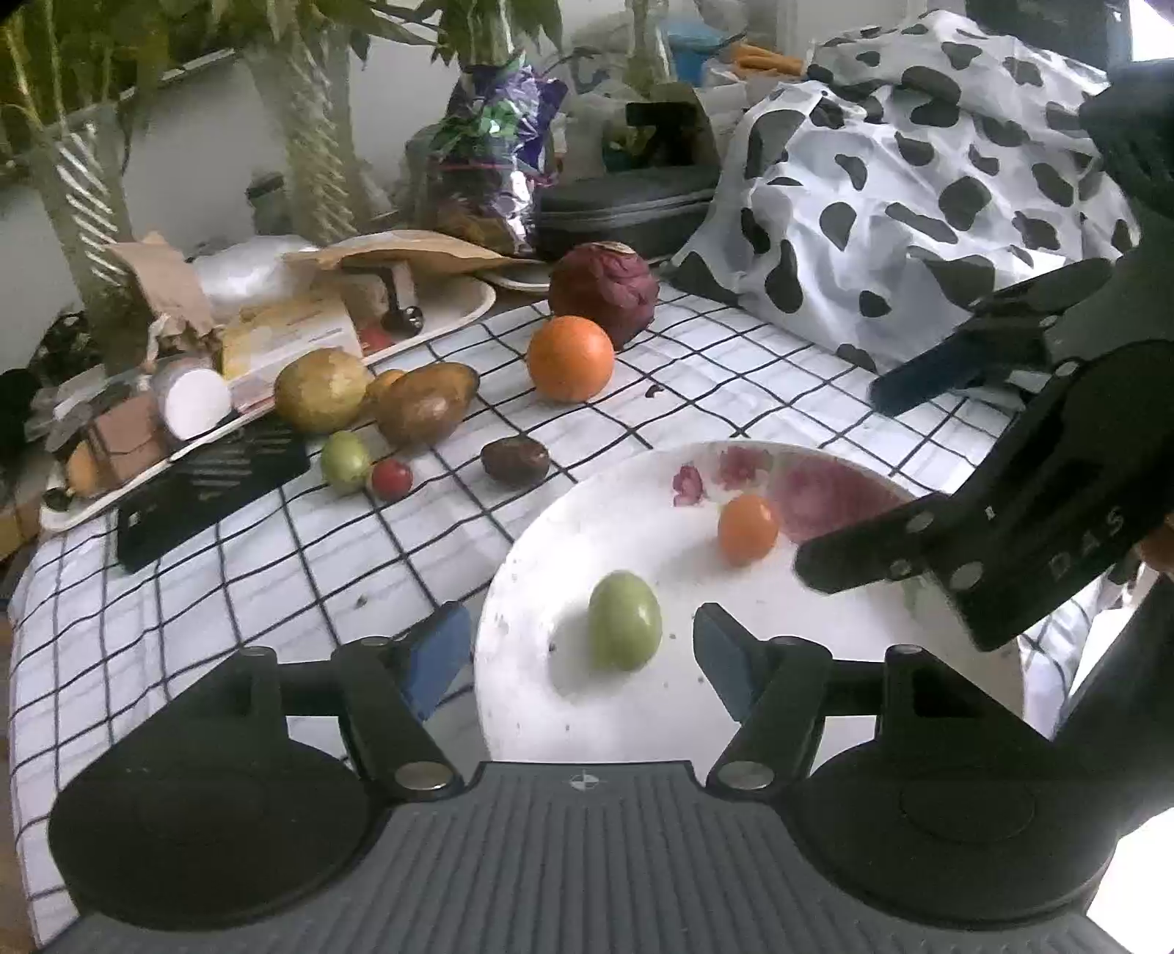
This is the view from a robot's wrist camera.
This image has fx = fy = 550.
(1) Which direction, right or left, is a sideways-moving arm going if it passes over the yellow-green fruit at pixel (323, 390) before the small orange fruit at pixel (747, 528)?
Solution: Right
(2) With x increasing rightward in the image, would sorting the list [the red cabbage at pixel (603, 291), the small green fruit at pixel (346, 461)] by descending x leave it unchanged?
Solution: Yes
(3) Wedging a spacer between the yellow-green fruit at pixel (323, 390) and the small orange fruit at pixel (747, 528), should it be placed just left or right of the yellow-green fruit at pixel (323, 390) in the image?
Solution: Right
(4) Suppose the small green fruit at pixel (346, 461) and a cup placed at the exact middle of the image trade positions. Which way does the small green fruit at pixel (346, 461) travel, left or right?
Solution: Right
